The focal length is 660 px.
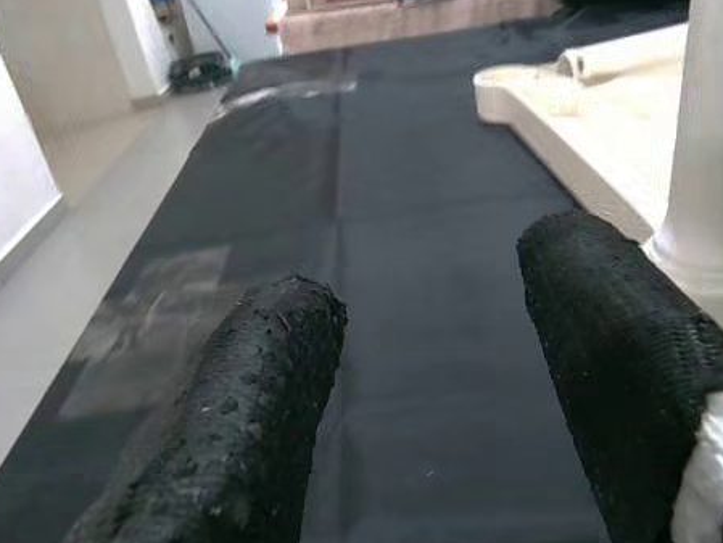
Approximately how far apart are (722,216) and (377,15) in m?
0.98

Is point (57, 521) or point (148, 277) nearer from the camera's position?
point (57, 521)

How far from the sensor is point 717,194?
222 mm

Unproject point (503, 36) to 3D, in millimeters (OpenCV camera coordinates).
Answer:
(169, -281, 760)

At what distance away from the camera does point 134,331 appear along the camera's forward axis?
35.0 cm

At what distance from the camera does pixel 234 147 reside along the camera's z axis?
57.5cm

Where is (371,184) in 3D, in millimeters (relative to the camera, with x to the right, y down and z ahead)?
(7, -61, 457)

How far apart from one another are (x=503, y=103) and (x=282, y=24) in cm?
72.0

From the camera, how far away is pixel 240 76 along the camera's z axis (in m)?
0.80

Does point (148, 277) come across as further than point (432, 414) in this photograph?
Yes

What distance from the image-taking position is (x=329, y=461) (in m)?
0.24

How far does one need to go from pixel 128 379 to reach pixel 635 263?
0.916 ft

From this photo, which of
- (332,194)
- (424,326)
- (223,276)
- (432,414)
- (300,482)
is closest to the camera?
(300,482)

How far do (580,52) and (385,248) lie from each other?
239 millimetres

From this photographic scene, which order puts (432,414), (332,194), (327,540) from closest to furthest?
(327,540)
(432,414)
(332,194)

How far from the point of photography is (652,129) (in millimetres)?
407

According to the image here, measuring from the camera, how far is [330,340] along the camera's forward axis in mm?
96

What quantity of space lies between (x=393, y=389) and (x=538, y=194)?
18.8 centimetres

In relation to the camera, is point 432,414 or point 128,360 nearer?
point 432,414

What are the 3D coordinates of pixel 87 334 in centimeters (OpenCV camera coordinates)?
(-14.4, 3.3, 35.6)

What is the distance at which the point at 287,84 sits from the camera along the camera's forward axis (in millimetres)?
726

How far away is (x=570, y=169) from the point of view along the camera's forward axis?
39.0 cm

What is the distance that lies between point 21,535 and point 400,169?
318 millimetres
